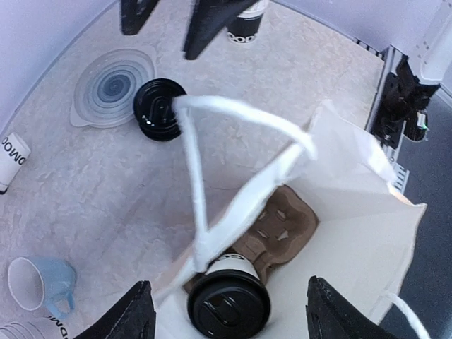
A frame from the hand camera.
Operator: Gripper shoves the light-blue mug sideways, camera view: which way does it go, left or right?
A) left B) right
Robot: A
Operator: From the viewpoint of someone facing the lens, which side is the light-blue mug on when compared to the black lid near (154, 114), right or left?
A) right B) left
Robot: A
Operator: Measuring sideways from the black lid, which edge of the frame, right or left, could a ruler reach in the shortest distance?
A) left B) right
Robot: A
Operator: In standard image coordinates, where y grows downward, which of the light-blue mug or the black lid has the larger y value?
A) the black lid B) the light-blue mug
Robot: B
